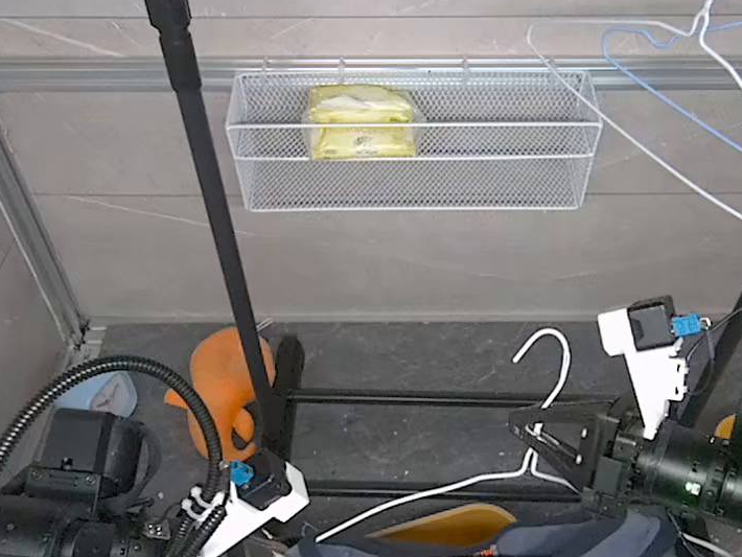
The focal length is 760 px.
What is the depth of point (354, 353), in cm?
120.2
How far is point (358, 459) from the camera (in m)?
1.071
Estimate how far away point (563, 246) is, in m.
1.159
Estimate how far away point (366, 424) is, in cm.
110.4
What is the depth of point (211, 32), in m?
0.904
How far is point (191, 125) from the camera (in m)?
0.681
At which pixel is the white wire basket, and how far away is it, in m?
(341, 139), 0.879 m
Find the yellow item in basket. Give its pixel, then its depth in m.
(348, 122), 0.887 m
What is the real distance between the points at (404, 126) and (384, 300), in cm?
38.0
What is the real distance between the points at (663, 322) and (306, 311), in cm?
82.8
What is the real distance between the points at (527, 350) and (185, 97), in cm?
37.4
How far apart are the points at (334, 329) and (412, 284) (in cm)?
14.6
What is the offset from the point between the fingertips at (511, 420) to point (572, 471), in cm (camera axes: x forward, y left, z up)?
-2.9, -4.0, -3.6
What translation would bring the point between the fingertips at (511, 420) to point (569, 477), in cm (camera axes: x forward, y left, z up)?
-3.0, -3.8, -4.0
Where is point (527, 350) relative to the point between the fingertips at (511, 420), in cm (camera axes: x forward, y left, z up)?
-3.7, -0.6, 5.2
